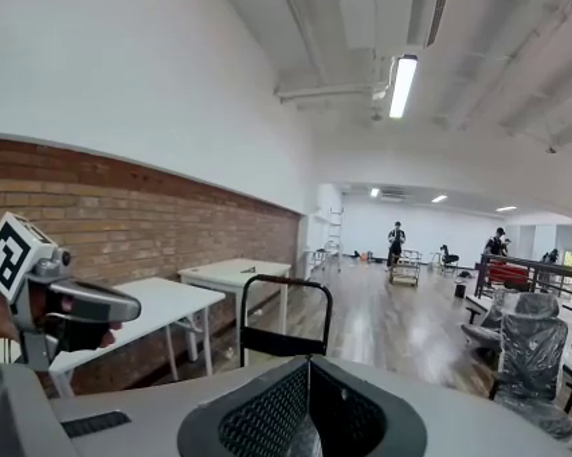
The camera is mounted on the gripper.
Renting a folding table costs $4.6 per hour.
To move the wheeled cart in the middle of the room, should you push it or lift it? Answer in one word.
Push
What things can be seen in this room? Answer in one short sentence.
There are tables, a cart, a ladder, plastic-wrapped chairs, people, a brick wall and ceiling lights.
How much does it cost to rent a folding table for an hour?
$4.6 per hour
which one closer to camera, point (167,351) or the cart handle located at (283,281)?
The cart handle located at (283,281).
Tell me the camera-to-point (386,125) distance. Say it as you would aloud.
Three hundred fifty-three centimetres.
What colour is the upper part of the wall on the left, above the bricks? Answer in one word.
White
